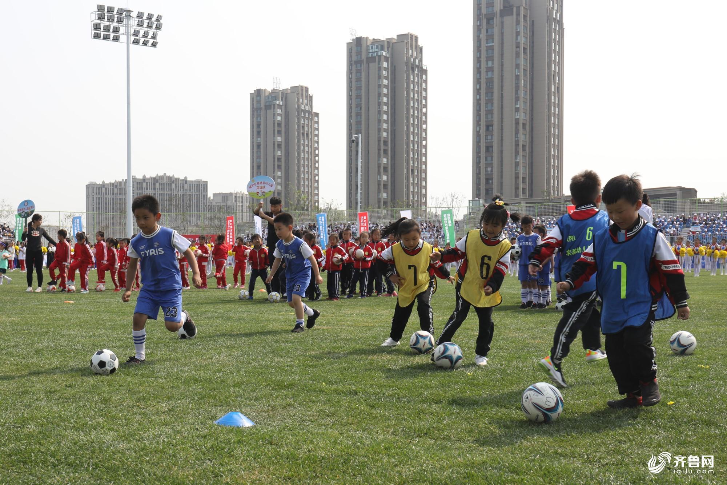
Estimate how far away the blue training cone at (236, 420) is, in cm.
444.1
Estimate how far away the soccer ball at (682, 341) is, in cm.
706.6
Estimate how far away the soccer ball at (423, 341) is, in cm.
731.6
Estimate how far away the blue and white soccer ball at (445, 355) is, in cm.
648.0
